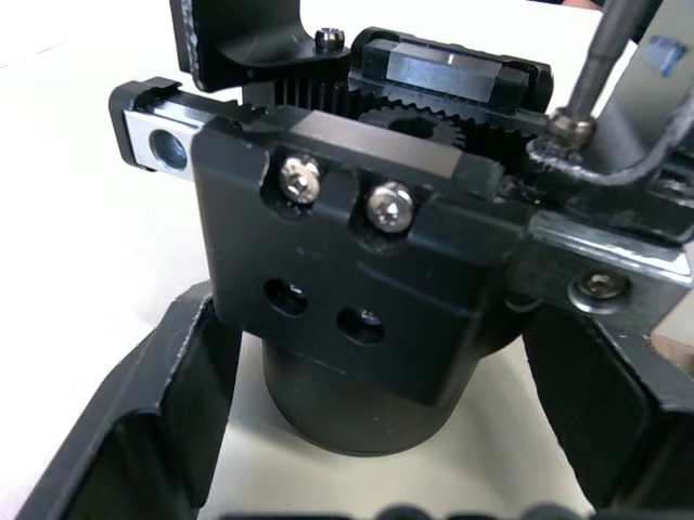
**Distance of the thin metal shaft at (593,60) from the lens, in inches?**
Approx. 1.8 in

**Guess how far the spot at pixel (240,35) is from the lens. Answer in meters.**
Approx. 0.061 m

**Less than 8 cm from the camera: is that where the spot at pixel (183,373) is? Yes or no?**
Yes

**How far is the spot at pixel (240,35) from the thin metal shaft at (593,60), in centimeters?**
Approx. 4.6 cm

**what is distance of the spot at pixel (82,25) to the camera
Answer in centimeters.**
Approx. 26.8 cm

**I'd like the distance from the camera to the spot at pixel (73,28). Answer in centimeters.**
Approx. 26.2 cm

